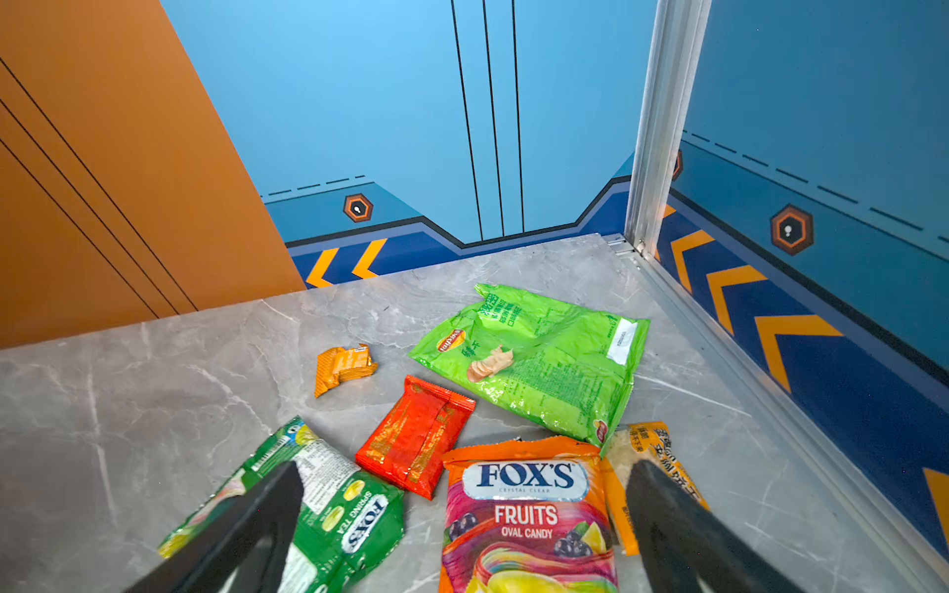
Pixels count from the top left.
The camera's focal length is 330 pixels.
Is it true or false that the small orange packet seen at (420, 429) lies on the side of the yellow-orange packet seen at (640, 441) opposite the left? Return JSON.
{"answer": "false"}
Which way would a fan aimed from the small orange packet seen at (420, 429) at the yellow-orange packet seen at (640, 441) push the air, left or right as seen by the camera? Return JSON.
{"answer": "right"}
